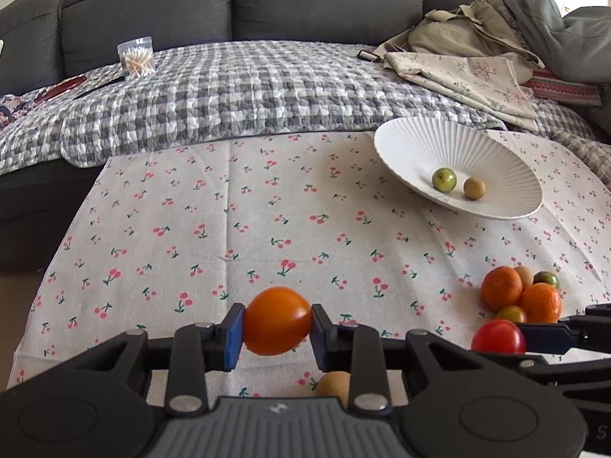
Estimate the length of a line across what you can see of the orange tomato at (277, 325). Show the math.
Actual size: about 3.2 cm
Endpoints: (277, 286), (277, 355)
Apparent size = 355 - 286 = 69 px
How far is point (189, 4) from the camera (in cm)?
69.0
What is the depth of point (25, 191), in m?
0.420
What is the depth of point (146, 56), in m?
0.506
